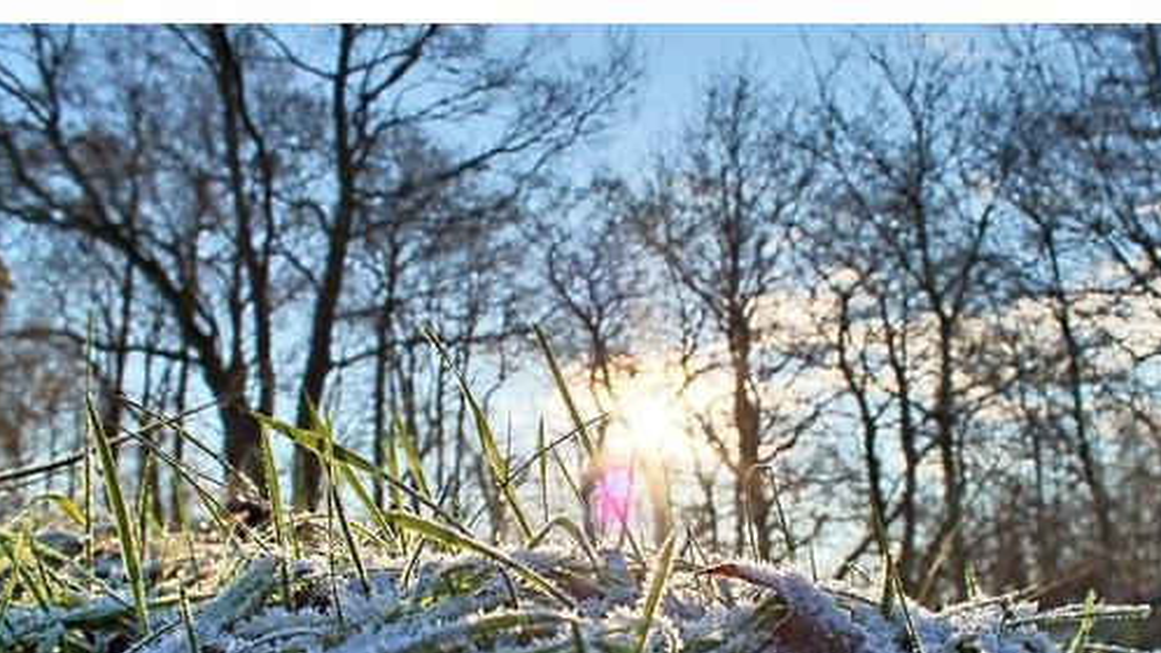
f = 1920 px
Is distance camera to the blade of grass near (x=120, y=518) smaller than 40cm? True or false? false
From this vantage point, how far off is pixel (x=954, y=644)? 59.7cm
Pixel (x=110, y=619) is how far from the camera? 64.2cm
need distance pixel (x=110, y=619) to the blade of grass near (x=120, y=518) 5.1cm
